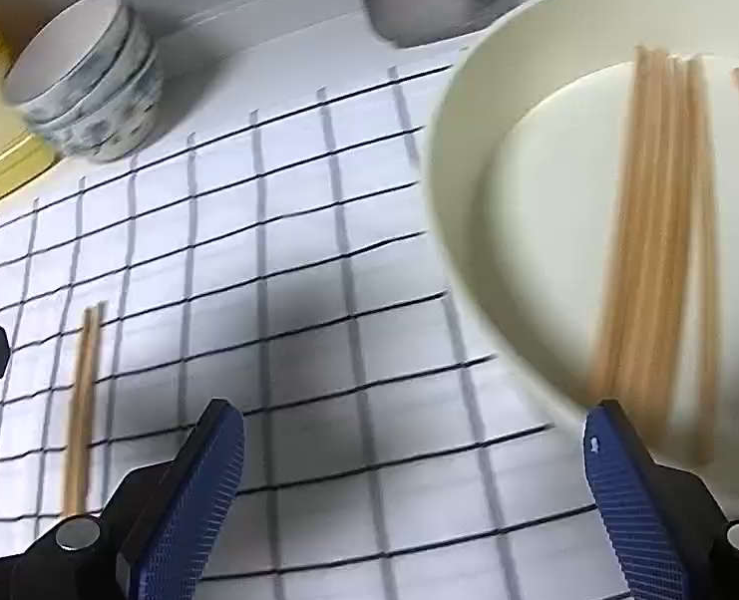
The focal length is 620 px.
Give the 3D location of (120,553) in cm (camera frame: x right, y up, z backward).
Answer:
(-3.5, -3.5, -7.5)

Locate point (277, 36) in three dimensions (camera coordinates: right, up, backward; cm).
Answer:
(-8.0, 22.2, -48.1)

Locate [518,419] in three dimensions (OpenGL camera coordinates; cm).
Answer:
(6.3, -5.2, -25.4)

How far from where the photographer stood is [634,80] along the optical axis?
0.31 meters

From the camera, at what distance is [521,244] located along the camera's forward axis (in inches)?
10.75

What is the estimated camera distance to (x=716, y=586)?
0.218 ft

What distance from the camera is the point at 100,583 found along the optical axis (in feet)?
0.23

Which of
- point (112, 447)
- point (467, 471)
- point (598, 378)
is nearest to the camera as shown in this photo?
point (598, 378)

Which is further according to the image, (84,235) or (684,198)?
(84,235)

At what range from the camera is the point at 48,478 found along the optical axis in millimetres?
299

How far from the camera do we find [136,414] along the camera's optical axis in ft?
1.02

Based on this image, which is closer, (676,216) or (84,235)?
(676,216)

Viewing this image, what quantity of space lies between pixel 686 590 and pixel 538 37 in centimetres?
29.1

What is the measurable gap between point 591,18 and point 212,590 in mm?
347

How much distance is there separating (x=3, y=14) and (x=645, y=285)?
0.52m

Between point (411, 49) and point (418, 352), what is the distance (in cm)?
24.9

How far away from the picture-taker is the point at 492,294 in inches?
10.38

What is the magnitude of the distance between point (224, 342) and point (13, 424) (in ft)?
0.51

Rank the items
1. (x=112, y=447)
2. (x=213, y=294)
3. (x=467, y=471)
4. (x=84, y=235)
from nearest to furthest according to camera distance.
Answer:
(x=467, y=471) → (x=112, y=447) → (x=213, y=294) → (x=84, y=235)

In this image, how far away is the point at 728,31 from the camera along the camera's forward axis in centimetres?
28.9

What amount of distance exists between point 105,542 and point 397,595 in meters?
0.18

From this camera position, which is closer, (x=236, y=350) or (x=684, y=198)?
(x=684, y=198)

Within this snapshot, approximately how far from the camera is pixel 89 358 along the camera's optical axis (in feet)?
1.10
